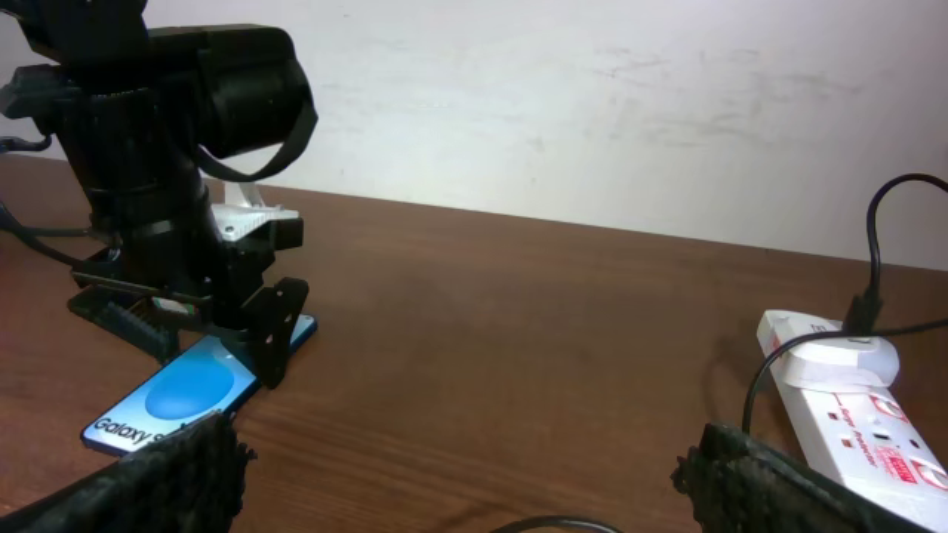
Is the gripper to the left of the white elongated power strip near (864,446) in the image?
yes
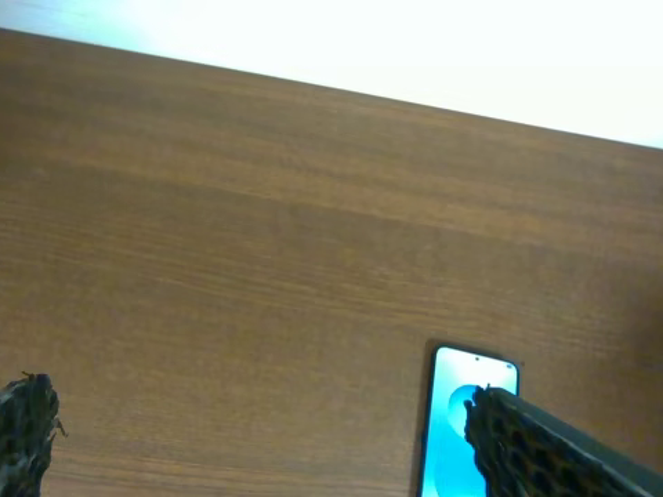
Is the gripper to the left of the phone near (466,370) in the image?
yes
